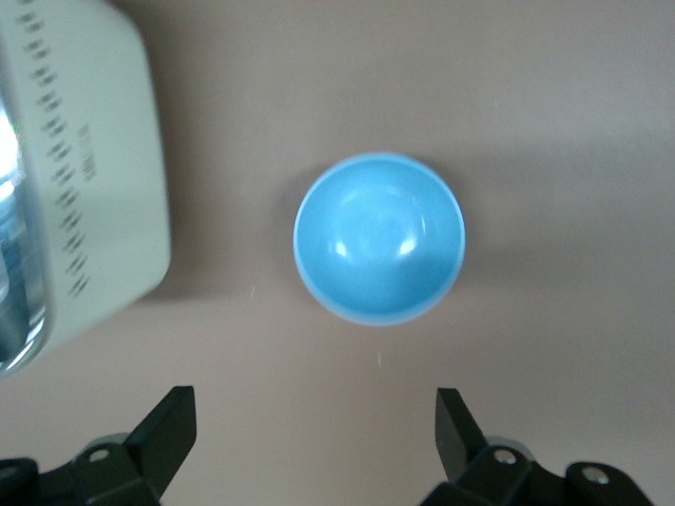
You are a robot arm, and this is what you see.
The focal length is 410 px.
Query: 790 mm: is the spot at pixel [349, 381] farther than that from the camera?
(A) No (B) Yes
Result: (A)
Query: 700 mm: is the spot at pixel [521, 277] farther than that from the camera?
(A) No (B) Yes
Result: (A)
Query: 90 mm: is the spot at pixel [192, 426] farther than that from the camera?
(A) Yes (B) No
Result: (A)
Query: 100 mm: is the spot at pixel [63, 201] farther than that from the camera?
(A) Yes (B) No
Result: (A)
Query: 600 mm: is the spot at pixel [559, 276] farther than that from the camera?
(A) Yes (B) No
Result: (B)
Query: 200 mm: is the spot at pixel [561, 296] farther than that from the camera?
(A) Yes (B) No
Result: (A)
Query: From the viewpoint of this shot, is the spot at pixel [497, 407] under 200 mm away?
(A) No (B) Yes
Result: (A)
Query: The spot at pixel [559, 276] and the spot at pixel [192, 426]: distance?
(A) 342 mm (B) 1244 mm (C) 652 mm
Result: (A)
